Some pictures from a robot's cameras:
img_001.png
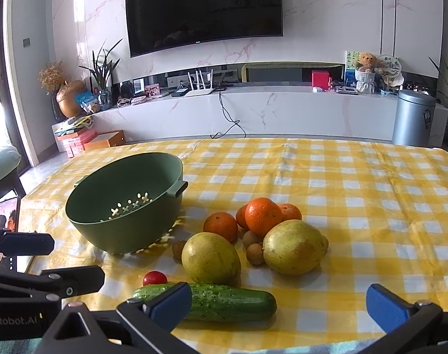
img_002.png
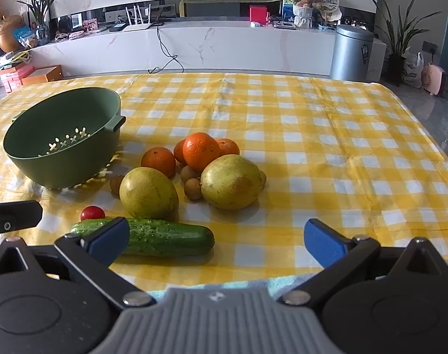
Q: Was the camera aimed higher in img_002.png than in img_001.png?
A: No
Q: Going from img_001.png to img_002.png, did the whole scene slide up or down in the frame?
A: Up
